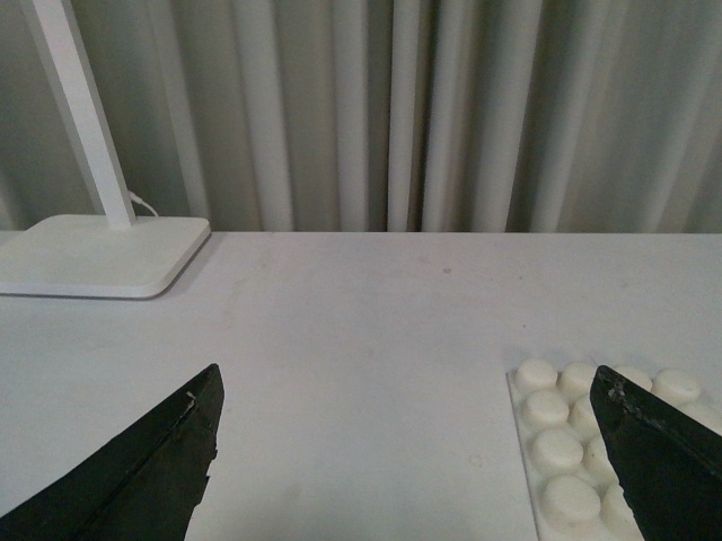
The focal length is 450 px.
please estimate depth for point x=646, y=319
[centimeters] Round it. About 42 cm.
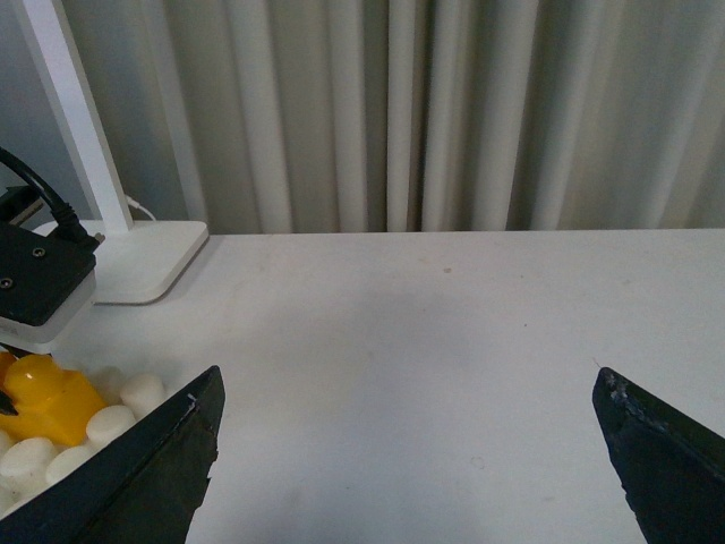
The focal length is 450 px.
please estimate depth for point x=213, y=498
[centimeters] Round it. About 27 cm.
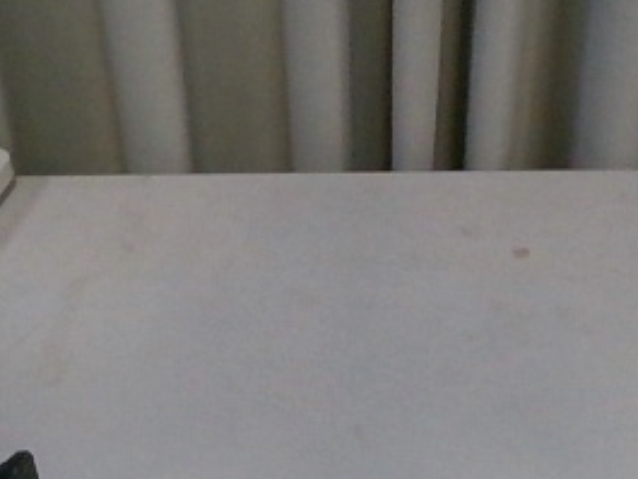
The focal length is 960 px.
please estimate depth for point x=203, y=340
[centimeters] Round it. About 43 cm.
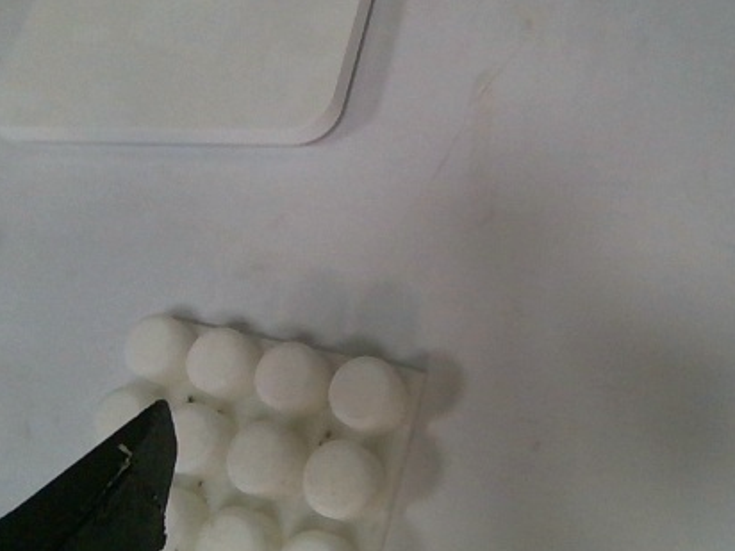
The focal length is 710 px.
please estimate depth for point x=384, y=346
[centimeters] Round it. About 30 cm.
